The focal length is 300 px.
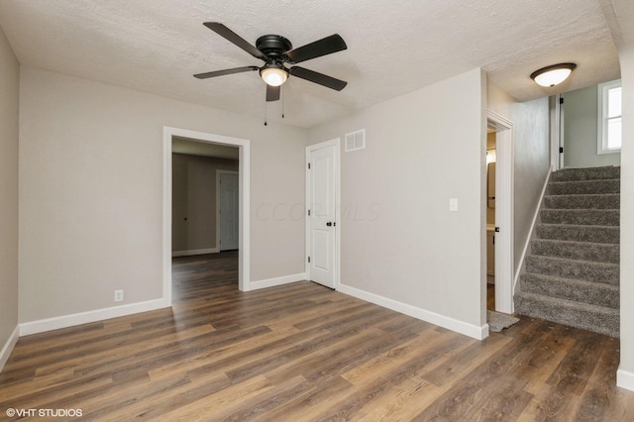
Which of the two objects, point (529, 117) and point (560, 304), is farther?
point (529, 117)

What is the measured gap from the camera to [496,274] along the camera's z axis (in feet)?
11.3

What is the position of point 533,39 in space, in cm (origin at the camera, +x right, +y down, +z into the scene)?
(166, -132, 228)

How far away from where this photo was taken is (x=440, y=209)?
3.11 m

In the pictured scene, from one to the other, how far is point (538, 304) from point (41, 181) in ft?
17.3

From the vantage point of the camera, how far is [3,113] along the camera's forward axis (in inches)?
89.1

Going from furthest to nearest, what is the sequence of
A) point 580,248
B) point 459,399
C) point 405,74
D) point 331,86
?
point 580,248, point 405,74, point 331,86, point 459,399

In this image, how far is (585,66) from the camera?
270 cm

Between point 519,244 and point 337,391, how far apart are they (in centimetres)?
294

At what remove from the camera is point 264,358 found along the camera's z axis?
7.94ft

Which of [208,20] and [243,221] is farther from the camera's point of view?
[243,221]

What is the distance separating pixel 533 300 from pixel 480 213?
4.54 ft

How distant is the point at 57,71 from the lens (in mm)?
2914

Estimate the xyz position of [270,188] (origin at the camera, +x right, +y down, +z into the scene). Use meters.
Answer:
(-0.71, -0.34, 4.55)

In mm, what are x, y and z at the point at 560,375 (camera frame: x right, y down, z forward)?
(1767, 1198, 2154)

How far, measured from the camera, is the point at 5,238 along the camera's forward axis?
2348 mm

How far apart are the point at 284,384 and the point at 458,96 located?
2970 millimetres

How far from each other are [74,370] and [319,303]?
241 cm

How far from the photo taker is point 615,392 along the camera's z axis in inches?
76.9

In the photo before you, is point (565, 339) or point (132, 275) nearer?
point (565, 339)

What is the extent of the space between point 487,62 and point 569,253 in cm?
251

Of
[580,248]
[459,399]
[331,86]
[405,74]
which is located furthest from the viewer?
[580,248]

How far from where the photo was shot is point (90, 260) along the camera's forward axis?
3111 millimetres
